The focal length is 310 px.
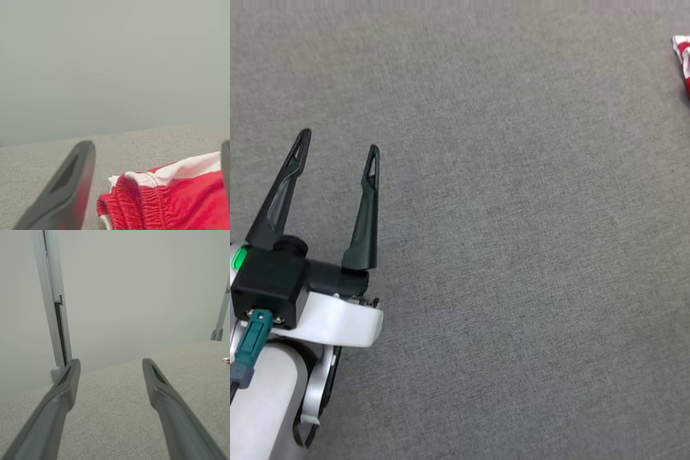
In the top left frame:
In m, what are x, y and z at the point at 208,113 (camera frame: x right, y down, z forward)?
(0.239, -0.005, 0.781)

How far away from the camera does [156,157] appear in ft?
1.228

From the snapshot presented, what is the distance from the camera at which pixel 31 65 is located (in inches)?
27.33

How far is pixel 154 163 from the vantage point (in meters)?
0.363

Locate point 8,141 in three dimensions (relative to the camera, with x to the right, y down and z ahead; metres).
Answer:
(-0.248, 0.063, 0.766)

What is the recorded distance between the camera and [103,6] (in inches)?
25.70

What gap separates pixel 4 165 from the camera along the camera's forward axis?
0.385 meters

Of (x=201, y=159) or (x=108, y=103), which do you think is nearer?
(x=201, y=159)

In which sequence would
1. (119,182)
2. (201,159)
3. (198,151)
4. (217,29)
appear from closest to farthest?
1. (119,182)
2. (201,159)
3. (198,151)
4. (217,29)

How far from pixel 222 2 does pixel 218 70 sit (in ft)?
0.510

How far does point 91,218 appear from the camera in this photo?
0.284 metres

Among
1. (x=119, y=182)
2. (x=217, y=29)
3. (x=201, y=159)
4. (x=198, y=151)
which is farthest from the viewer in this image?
(x=217, y=29)

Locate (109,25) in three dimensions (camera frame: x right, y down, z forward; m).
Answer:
(-0.010, -0.189, 0.670)

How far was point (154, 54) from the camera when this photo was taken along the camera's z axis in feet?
2.309

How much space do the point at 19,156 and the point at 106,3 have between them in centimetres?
38.6

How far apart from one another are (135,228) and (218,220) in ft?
0.204

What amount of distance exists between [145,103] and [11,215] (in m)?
0.505

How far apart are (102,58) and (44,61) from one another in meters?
0.123

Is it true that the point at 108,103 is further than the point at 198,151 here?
Yes

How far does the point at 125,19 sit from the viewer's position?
26.22 inches

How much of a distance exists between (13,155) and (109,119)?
0.376m

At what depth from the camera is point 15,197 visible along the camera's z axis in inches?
12.65
